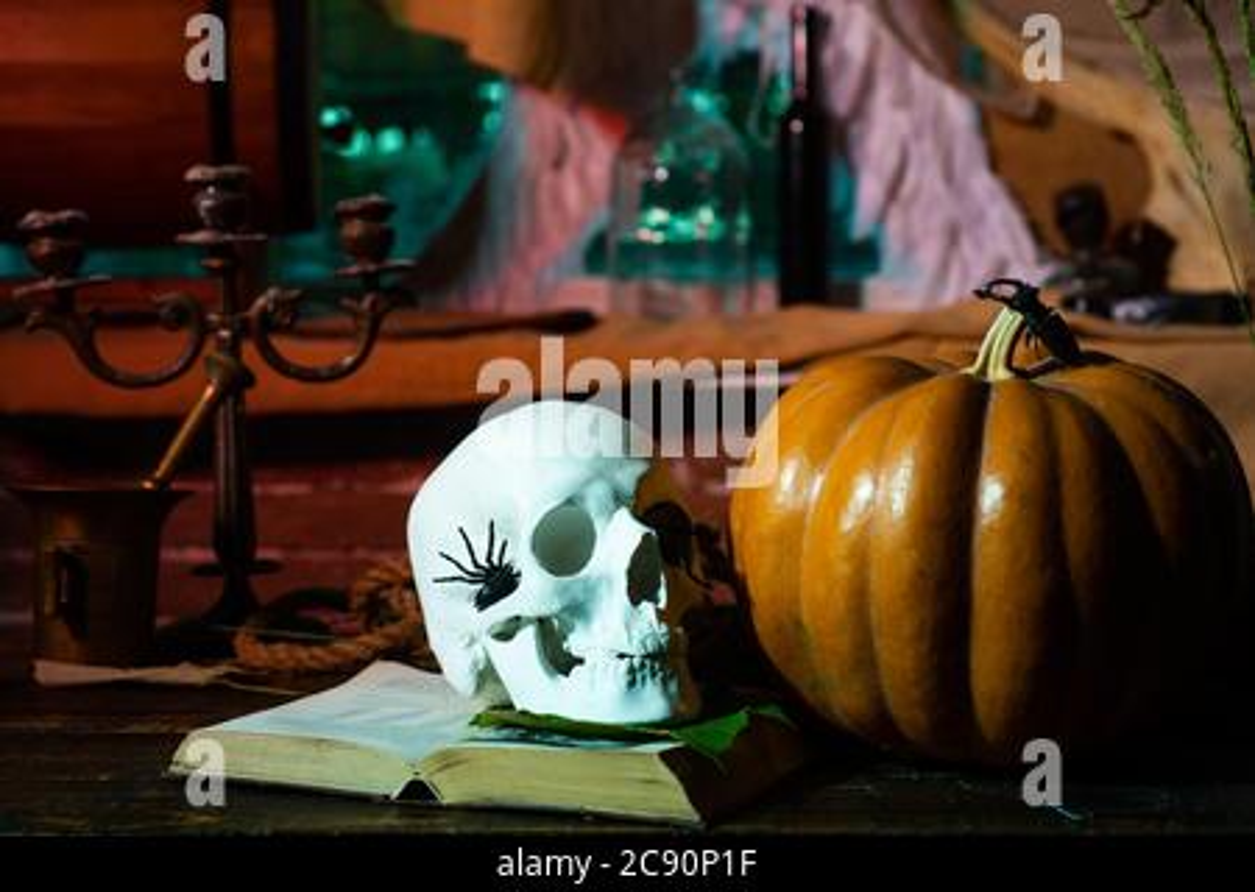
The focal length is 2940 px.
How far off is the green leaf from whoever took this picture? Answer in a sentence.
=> From the lens, the green leaf is about 1.61 m away.
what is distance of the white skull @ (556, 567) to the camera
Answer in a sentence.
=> The photo places the white skull @ (556, 567) at a depth of 1.69 m.
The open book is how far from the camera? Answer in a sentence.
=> The estimated depth of the open book from the camera is 1.58 m.
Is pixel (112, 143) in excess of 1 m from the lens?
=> yes
